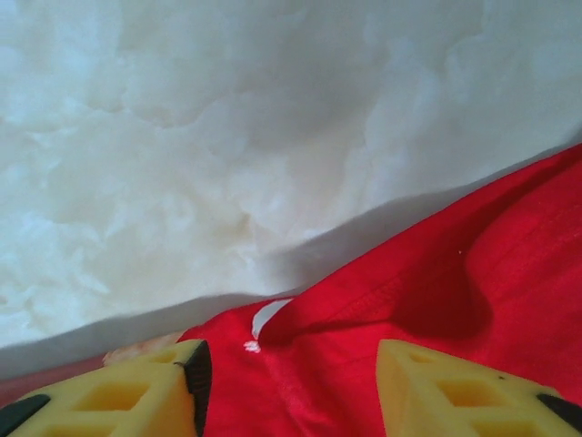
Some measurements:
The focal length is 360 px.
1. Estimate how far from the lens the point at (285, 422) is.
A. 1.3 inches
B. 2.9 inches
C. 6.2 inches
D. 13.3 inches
C
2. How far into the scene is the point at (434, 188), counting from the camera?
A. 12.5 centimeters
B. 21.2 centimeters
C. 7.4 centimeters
A
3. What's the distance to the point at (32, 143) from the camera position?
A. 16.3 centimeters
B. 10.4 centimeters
A
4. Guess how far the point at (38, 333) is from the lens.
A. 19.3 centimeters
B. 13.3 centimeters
A
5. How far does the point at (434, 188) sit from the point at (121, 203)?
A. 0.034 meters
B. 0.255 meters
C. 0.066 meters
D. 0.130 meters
D
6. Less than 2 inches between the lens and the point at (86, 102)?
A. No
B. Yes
A
